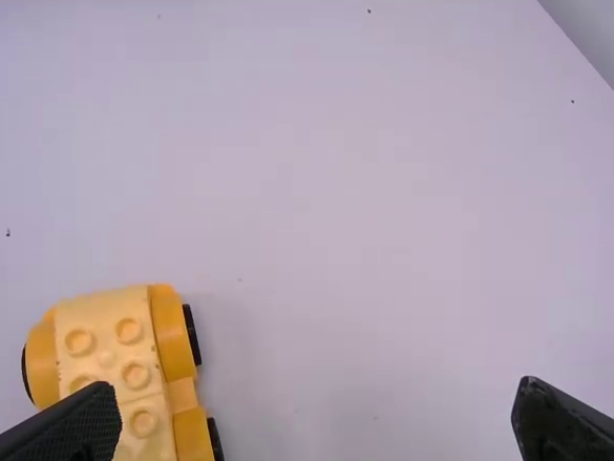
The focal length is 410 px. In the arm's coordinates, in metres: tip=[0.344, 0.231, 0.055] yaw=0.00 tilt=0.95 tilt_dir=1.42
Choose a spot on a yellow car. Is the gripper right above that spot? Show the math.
Yellow car: at (136, 342)
Where the gripper would land: (271, 432)
Offset right in the picture ≈ -0.053 m
Offset up in the picture ≈ 0.026 m
Picture right, in the arm's axes = (cos(yaw), sin(yaw)) = (cos(0.00), sin(0.00)) = (1.000, 0.000)
Picture up, in the arm's axes = (-sin(yaw), cos(yaw)) = (0.000, 1.000)
Move = offset right · picture right + offset up · picture up = -0.053 · (1.000, 0.000) + 0.026 · (0.000, 1.000) = (-0.053, 0.026) m
Target = tip + move = (0.344, 0.231) + (-0.053, 0.026) = (0.291, 0.257) m
Length of the move = √((-0.053)² + 0.026²) = 0.059 m
Lined up (within 0.02 m)? 0.059 ≥ 0.02, so no
